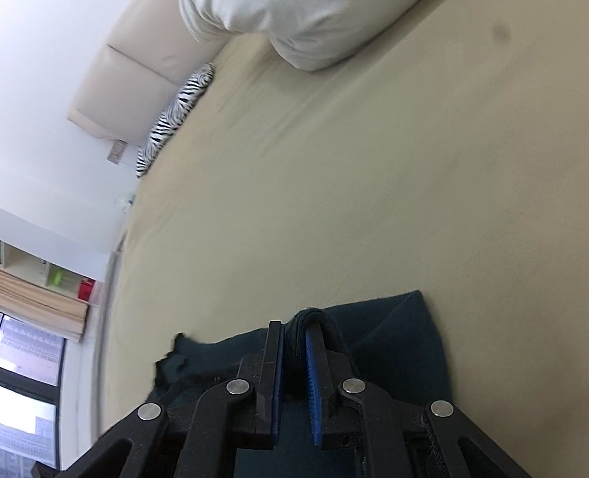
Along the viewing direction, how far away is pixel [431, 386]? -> 113mm
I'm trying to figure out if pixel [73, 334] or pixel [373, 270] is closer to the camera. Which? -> pixel [373, 270]
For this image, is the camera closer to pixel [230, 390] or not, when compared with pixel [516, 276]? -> yes
